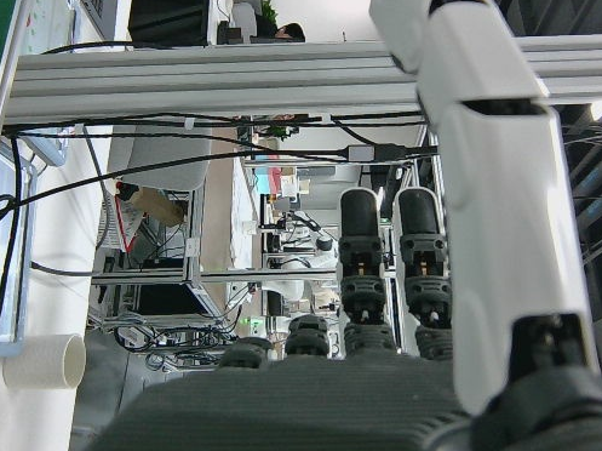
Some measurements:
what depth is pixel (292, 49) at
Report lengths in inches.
Approximately 20.4 inches.
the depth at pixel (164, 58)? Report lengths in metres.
Roughly 0.521 metres from the viewpoint.
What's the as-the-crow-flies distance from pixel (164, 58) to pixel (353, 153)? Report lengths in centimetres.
19.7 centimetres
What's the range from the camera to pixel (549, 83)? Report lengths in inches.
I'd say 19.5 inches.
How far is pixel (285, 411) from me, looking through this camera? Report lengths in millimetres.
Pixel (285, 411) sits about 85 millimetres away.
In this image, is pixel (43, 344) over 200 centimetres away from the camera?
nope
